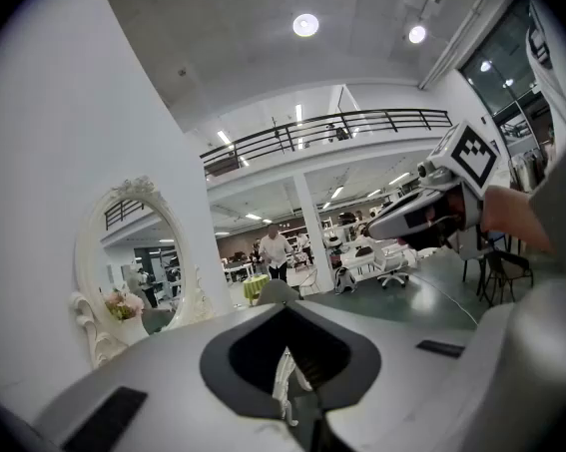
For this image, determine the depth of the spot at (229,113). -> approx. 3.461 m
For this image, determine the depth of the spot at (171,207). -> approx. 0.653 m
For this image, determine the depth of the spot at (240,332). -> approx. 0.066 m
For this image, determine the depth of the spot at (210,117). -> approx. 3.319 m
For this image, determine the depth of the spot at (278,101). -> approx. 3.428 m
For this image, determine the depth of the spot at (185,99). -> approx. 2.766 m
